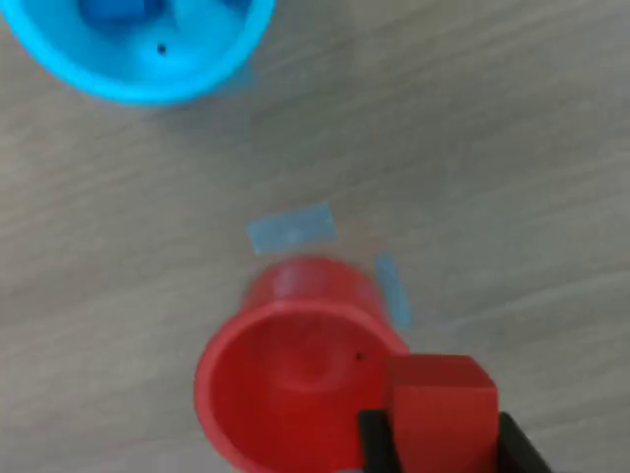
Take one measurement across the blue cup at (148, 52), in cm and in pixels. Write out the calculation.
Real span ≈ 7.9 cm
Endpoints: (31, 52), (251, 52)
Apparent span = 251 - 31 = 220 px
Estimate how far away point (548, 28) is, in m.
0.272
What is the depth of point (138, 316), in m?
0.326
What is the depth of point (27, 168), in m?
0.301
